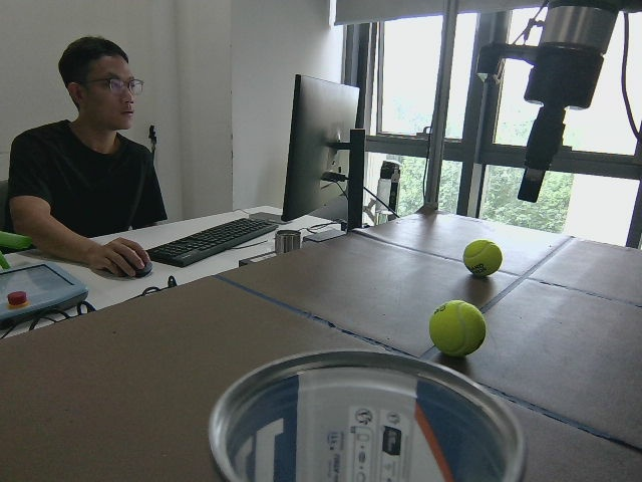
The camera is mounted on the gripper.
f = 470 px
**Question:** Measure the point at x=576, y=429 to the point at x=57, y=414, straight line. In mm, please. No need to be exact. Number only.
**Answer:** 494

**Question:** Tell me which of the point at x=170, y=29 and the point at x=291, y=305 sits nearer to the lens.
**Answer:** point at x=291, y=305

**Question:** What depth would a depth sensor at the camera report for the point at x=124, y=337 (mm)? No need to be exact. Number only.
**Answer:** 585

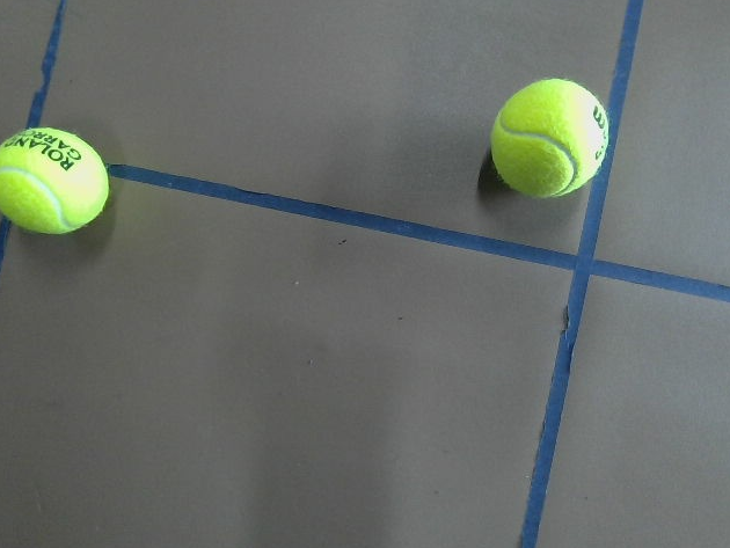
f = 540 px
**Question:** Measure the point at x=611, y=452 to the point at x=357, y=320, straight line. In mm, please. No need to be exact. Number only.
**Answer:** 183

**Question:** What depth would a depth sensor at the camera report for the point at x=591, y=67 (mm)? No need to be exact. Number only.
**Answer:** 358

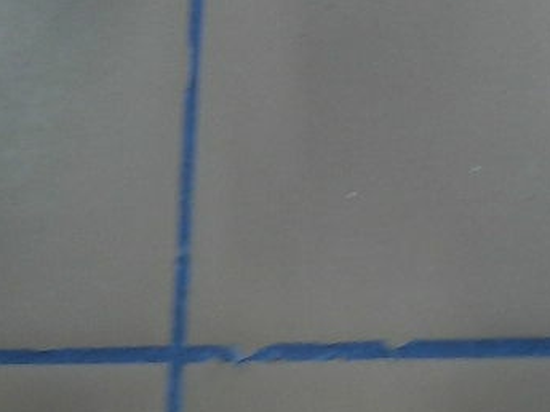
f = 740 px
**Question:** Measure the point at x=453, y=328 to the point at x=454, y=118, straight line. In mm, please. No need to be exact. Number only.
**Answer:** 113

**Question:** What depth would a depth sensor at the camera report for the point at x=454, y=118 (mm)? No need to be exact. Number only.
**Answer:** 395

